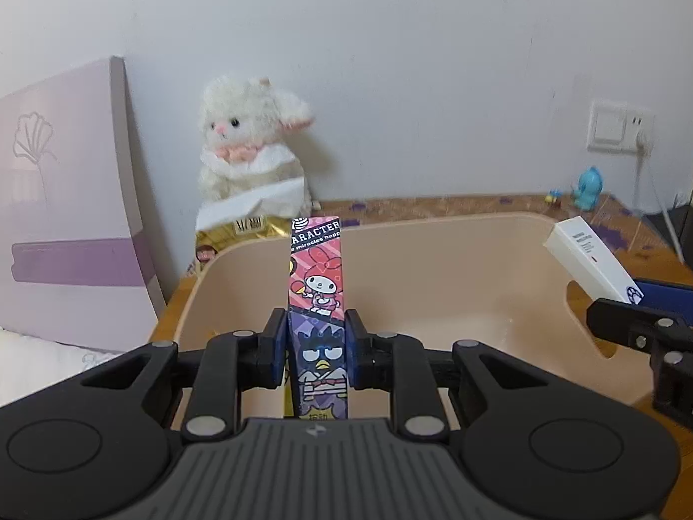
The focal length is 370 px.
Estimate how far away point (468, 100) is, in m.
0.53
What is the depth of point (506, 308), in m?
0.33
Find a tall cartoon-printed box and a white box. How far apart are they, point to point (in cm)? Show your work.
Tall cartoon-printed box: at (316, 349), depth ≈ 13.0 cm
White box: at (574, 243), depth ≈ 15.1 cm
Difference in the image plane ≈ 13.1 cm
Depth difference = 15.1 − 13.0 = 2.1 cm
Straight-line distance = √(difference in the image plane² + depth difference²) = √(13.1² + 2.1²) = 13.3 cm
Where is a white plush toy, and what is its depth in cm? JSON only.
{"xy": [244, 119], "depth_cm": 45.7}
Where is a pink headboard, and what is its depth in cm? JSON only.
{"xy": [31, 241], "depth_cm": 58.5}
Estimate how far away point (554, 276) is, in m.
0.28
